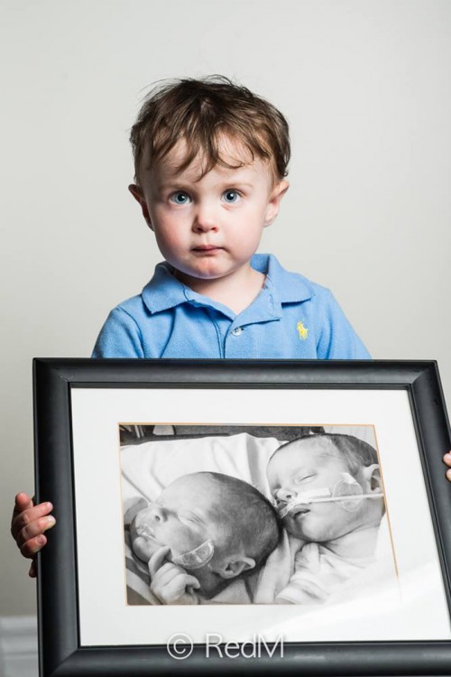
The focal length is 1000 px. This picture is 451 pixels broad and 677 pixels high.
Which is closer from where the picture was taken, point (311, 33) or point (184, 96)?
point (184, 96)

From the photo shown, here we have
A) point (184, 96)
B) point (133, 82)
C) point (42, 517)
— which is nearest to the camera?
point (42, 517)

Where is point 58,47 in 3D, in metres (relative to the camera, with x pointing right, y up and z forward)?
(-0.31, 0.54, 1.87)

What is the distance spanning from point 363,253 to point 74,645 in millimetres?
1165

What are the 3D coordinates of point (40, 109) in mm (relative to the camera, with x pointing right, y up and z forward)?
(-345, 426, 1860)

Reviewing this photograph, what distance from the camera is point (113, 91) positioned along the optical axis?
1.88 metres

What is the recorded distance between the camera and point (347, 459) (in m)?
1.10

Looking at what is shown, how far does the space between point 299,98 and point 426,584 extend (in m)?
1.16

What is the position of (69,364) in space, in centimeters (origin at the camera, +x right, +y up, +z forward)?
(-17, -3, 108)

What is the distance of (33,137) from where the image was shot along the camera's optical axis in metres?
1.85

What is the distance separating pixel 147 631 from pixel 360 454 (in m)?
0.30

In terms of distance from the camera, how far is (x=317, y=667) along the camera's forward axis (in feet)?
3.19

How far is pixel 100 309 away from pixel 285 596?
3.07 feet

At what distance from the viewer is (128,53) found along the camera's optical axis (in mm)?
1894

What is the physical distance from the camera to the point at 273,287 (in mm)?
1365

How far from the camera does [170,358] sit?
112cm

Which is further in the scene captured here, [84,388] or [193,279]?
[193,279]

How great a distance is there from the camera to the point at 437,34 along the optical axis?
6.51 ft

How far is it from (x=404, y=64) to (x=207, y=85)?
2.43ft

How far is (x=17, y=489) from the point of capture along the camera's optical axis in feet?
5.93

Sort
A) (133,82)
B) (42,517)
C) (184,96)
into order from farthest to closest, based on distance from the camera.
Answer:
(133,82), (184,96), (42,517)

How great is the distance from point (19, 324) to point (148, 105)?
596 millimetres

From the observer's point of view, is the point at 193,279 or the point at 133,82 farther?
the point at 133,82
